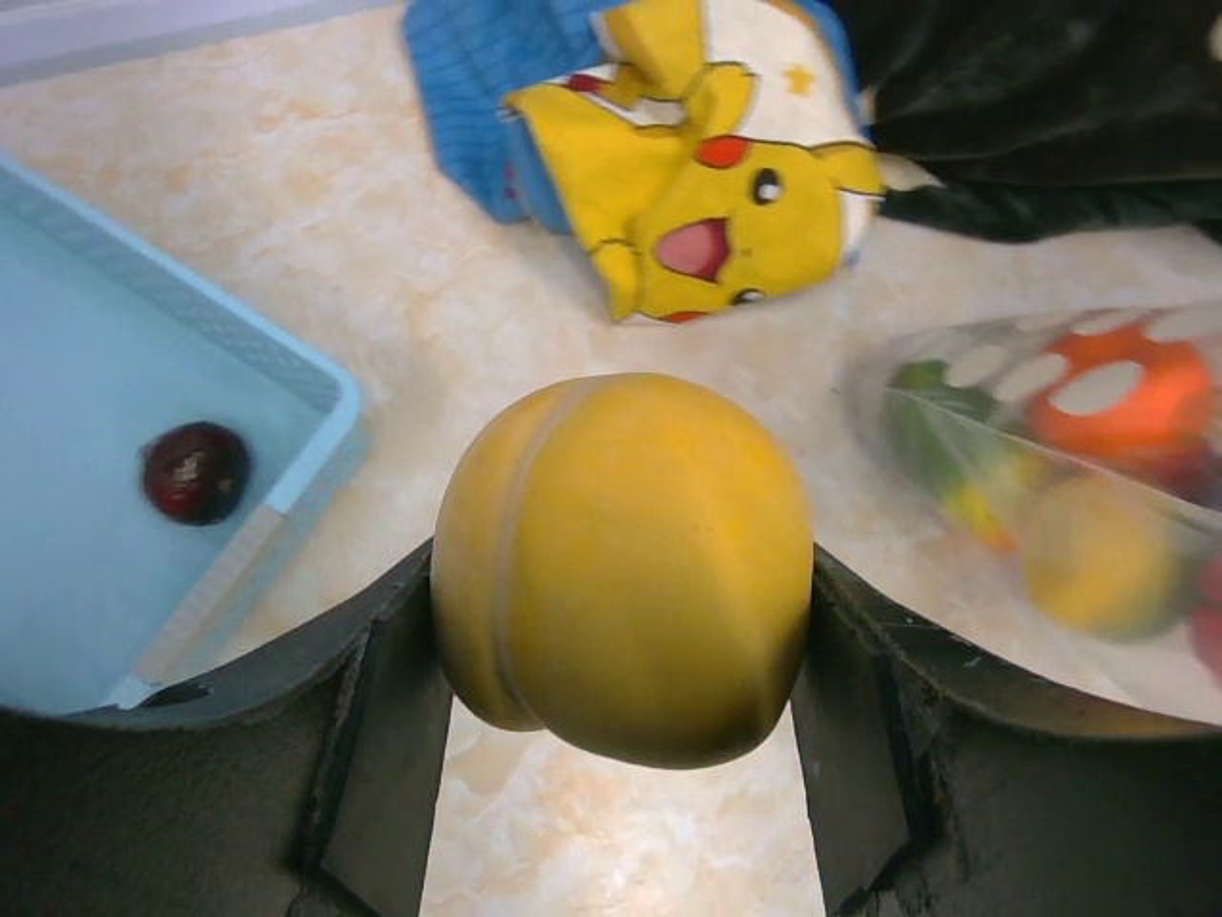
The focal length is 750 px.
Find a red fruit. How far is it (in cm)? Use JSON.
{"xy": [197, 469], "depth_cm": 34.7}
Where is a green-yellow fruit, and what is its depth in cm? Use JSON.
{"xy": [625, 553], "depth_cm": 10.2}
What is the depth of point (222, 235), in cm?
42.3
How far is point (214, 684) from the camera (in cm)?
7.8
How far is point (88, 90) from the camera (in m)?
0.440
